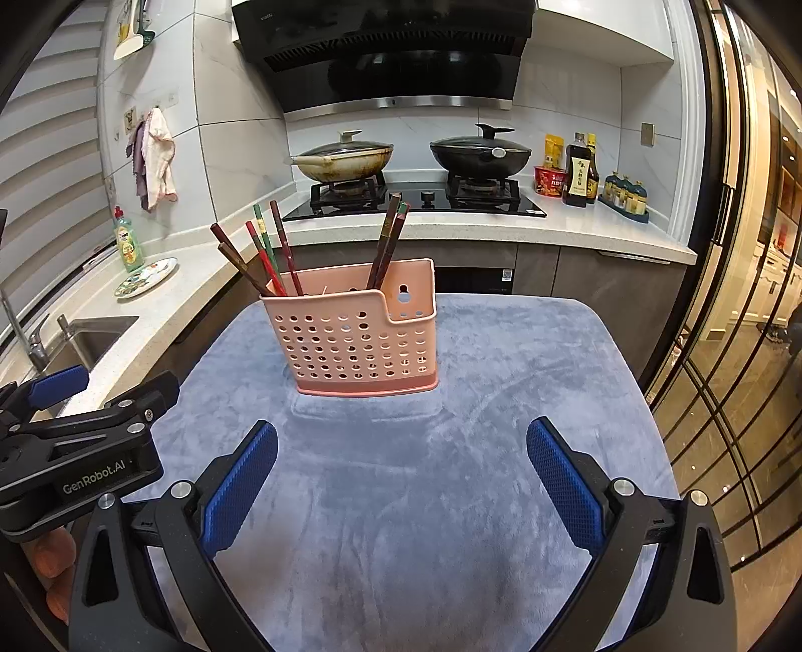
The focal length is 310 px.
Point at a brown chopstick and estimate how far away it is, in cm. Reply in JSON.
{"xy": [229, 252], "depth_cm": 25.1}
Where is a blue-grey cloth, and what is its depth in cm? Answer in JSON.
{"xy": [405, 523], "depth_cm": 24.9}
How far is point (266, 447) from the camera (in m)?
0.100
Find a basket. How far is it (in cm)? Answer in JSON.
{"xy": [346, 340], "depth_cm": 33.1}
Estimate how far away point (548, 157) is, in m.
1.001
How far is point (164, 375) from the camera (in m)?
0.124
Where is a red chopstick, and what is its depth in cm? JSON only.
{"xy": [260, 248], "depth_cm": 32.3}
